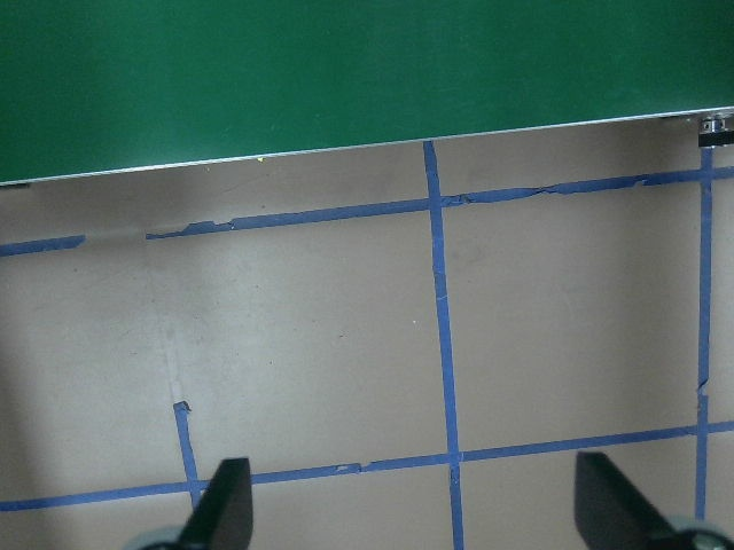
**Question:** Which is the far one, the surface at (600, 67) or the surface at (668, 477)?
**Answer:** the surface at (668, 477)

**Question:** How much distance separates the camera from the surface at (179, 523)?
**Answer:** roughly 512 millimetres

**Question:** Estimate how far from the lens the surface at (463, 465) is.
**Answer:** roughly 509 millimetres

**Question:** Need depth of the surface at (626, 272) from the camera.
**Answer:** roughly 479 millimetres

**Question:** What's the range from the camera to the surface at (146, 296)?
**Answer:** roughly 471 millimetres

